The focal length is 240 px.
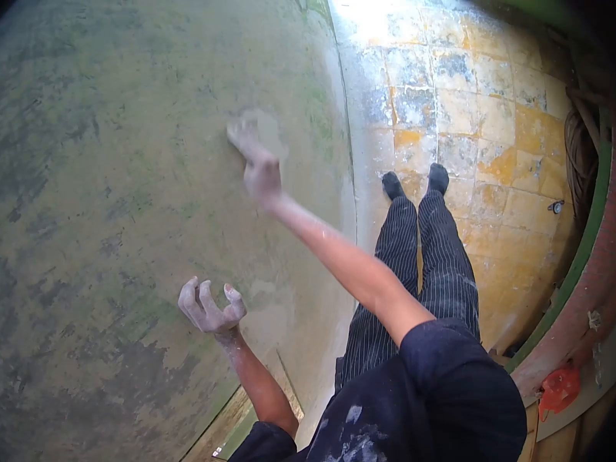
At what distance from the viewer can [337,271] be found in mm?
375

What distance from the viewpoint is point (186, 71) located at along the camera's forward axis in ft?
0.869

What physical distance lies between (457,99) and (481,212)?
54.5 centimetres

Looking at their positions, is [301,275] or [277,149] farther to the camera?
[301,275]

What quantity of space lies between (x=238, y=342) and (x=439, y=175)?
3.369ft

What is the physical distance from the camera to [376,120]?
0.956 m

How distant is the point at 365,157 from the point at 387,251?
0.485m

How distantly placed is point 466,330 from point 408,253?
614mm

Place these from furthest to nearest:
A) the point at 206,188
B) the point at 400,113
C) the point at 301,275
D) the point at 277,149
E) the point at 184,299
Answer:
the point at 400,113
the point at 301,275
the point at 277,149
the point at 206,188
the point at 184,299

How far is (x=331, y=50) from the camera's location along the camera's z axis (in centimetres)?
75.1

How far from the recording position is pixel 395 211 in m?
1.040

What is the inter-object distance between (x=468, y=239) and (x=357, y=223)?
638 millimetres

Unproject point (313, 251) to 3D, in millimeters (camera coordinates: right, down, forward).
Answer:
(9, 33, 389)

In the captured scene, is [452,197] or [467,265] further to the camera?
[452,197]

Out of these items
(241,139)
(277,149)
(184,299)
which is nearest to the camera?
(184,299)

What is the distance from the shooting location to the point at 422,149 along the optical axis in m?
0.936

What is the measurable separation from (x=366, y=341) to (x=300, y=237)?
1.095ft

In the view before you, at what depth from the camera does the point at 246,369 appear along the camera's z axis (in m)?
0.358

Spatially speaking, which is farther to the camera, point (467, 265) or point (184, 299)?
point (467, 265)

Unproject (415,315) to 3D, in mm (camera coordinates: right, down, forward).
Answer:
(139, 105, 266)

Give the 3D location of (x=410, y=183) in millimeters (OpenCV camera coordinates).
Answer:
(501, -234, 1057)

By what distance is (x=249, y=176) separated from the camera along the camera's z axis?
1.310 feet

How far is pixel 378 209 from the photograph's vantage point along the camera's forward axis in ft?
3.968
